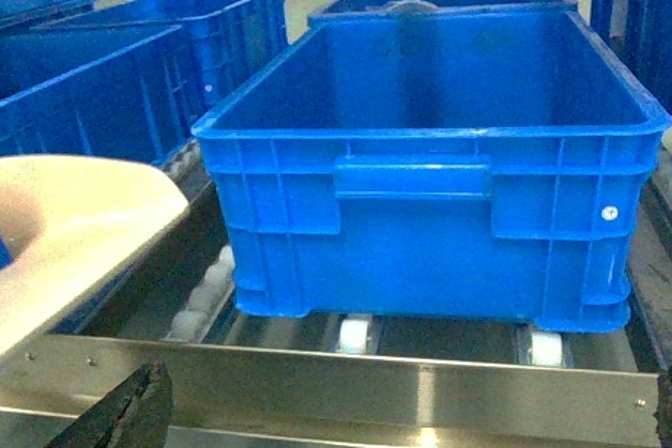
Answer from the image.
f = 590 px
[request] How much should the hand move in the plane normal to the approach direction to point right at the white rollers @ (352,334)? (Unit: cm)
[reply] Left 1.6 centimetres, down 23.6 centimetres.
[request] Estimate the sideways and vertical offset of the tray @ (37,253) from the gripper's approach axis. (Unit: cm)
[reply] Left 20.6 centimetres, down 11.9 centimetres.
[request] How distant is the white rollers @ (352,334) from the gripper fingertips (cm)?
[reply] 37.0 centimetres.
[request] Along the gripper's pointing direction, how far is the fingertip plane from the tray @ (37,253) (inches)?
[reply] 8.6 inches.
